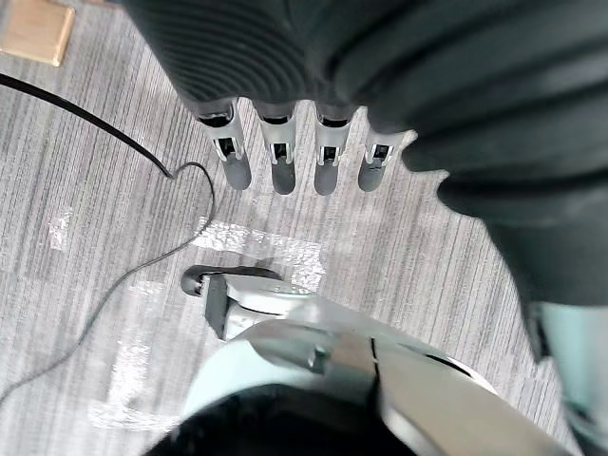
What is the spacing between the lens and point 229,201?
561 millimetres

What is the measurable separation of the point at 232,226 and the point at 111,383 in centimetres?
38.2

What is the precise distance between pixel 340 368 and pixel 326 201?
0.491 metres

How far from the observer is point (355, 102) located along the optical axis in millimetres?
67

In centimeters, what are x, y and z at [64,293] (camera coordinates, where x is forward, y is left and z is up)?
(54.4, 47.2, -10.1)

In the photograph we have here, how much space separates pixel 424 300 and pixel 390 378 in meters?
0.555

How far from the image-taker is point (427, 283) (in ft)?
1.989

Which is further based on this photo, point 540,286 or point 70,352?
point 70,352

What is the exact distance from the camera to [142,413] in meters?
0.559

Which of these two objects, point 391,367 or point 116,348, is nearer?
point 391,367

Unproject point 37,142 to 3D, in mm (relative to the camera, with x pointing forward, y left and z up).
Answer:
(522, 506, 178)

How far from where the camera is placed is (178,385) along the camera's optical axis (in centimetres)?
56.6

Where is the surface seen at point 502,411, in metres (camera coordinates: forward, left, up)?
(0.099, -0.066, -0.060)

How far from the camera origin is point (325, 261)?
582 mm

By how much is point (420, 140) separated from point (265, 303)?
0.897 ft

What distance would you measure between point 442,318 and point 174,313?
21.73 inches

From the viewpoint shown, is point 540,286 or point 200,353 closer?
point 540,286

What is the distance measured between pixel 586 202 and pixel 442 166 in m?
0.031

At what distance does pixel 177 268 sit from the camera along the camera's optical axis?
561mm

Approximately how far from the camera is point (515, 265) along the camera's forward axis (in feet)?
0.275

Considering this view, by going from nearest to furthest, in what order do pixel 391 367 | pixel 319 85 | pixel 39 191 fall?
pixel 319 85, pixel 391 367, pixel 39 191

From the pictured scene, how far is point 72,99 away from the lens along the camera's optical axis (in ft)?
1.717

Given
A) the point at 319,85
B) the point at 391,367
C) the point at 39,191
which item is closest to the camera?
the point at 319,85
